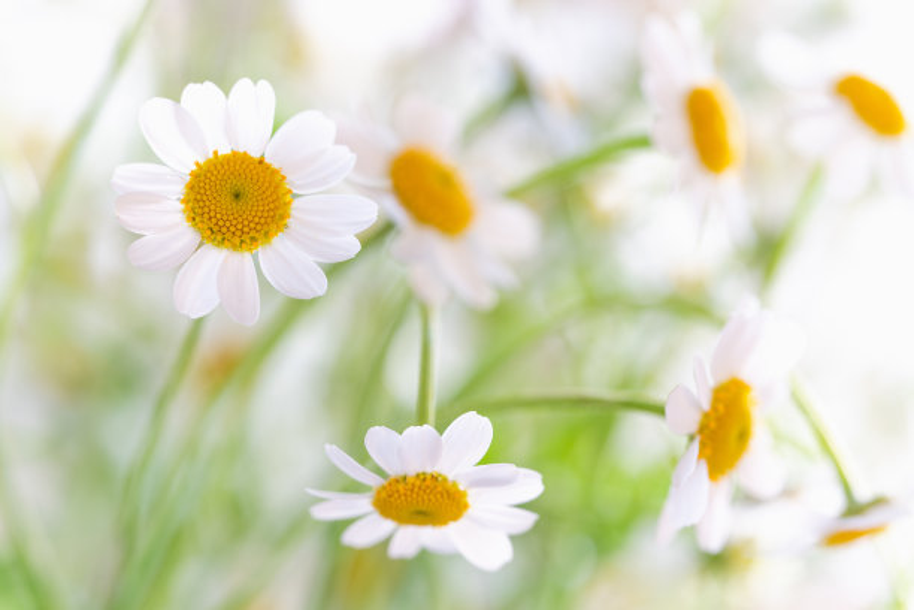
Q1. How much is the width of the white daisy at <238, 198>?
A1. About 0.020 metres, judging by the image.

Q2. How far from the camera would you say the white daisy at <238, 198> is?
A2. Close to 0.136 metres.

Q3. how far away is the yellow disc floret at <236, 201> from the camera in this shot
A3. Estimated at 0.136 metres.

